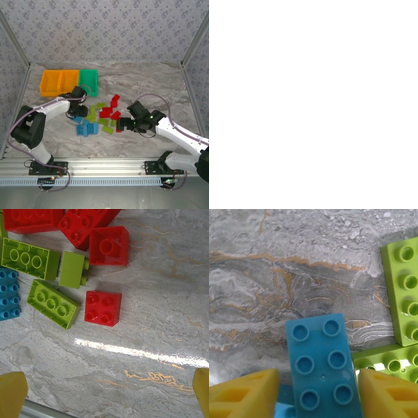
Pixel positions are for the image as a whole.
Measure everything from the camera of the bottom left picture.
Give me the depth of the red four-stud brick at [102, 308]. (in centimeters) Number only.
16.7
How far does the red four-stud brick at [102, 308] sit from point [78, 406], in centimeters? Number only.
14.5
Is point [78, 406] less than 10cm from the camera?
no
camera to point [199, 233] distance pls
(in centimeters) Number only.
14.1
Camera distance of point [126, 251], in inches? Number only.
6.2
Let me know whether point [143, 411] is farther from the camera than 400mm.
no
